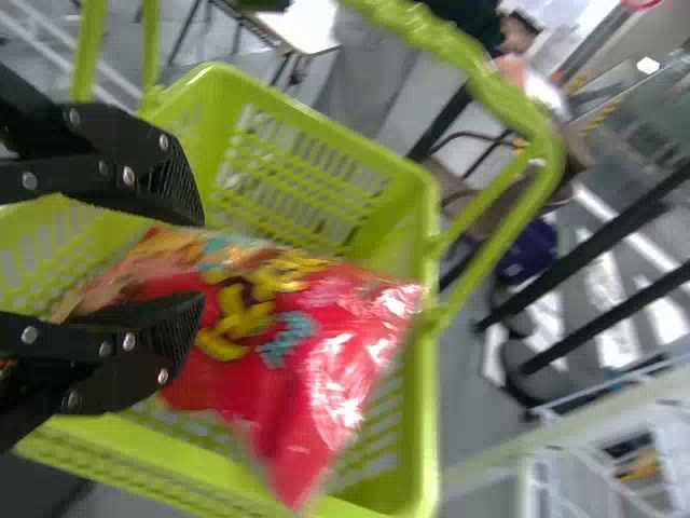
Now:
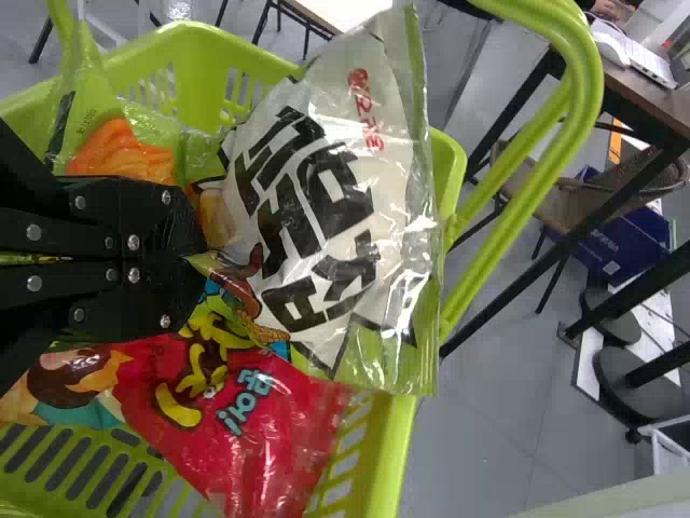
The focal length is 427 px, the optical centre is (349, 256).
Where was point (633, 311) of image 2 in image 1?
[530, 308]
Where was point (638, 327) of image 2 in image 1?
[535, 322]
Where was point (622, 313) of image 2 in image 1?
[521, 310]
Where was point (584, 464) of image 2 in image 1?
[489, 442]
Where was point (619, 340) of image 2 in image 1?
[518, 333]
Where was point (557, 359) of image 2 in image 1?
[469, 351]
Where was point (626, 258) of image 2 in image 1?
[525, 261]
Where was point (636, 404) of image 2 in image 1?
[531, 388]
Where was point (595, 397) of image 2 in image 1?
[501, 383]
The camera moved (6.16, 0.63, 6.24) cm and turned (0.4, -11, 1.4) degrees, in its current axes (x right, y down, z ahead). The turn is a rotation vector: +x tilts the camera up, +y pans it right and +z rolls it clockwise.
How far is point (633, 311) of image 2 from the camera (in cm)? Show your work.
Same point in image 1: (530, 308)
Lens distortion: small
Corrected for the turn = (530, 308) rotated by (-0.4, 11, -1.4) degrees = (638, 311)
Disparity in x = 638 - 633 = 5 px, too small to triangulate
Depth ≈ 215.7 cm
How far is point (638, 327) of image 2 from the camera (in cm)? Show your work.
Same point in image 1: (535, 322)
Lens distortion: small
Corrected for the turn = (535, 322) rotated by (-0.4, 11, -1.4) degrees = (645, 327)
Disparity in x = 645 - 638 = 7 px, too small to triangulate
Depth ≈ 200.0 cm
